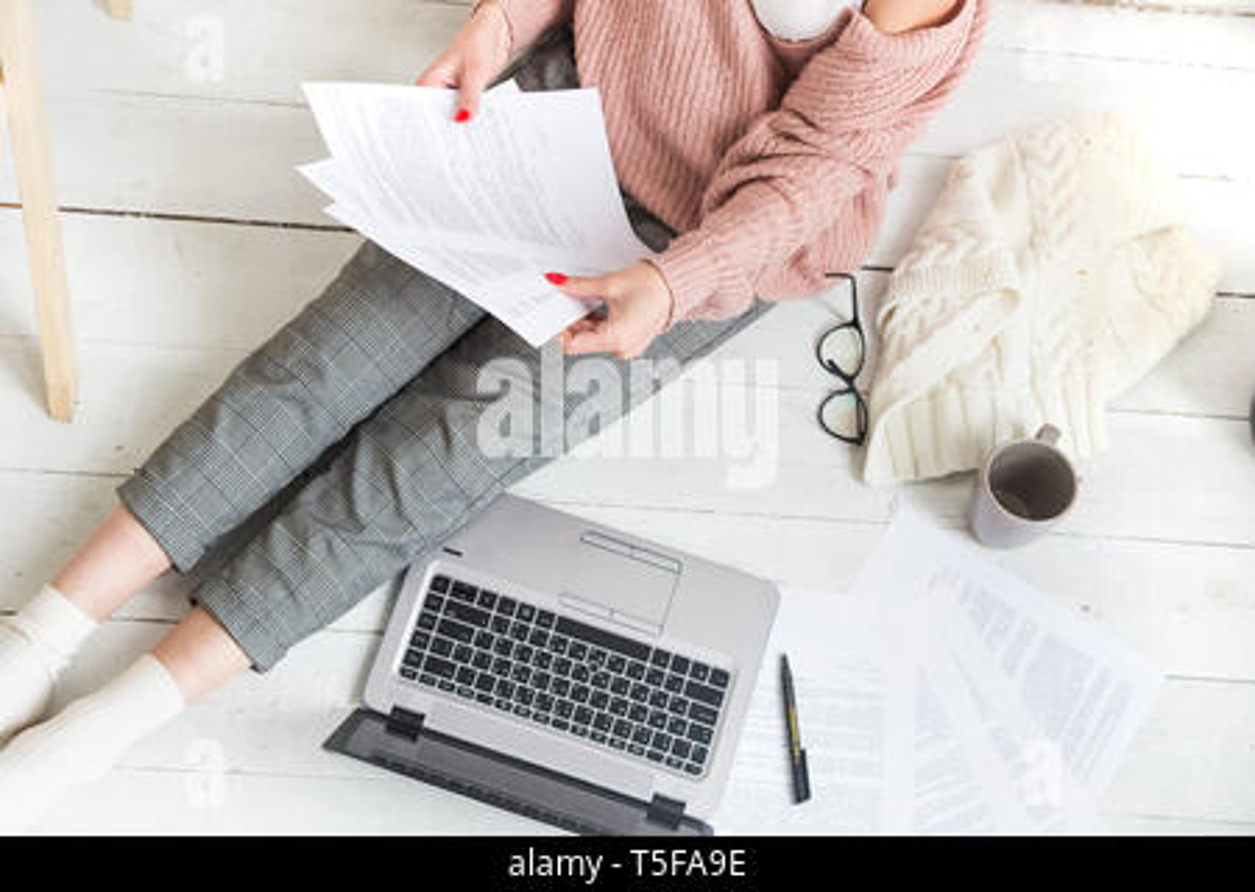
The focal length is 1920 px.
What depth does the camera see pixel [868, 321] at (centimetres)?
202.5cm.
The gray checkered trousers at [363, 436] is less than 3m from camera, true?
Yes.
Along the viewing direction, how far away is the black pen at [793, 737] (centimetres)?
186.6cm.
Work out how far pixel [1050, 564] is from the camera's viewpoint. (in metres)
1.967m.
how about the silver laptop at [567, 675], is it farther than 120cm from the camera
Yes.
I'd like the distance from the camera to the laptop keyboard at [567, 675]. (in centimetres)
184.3cm.
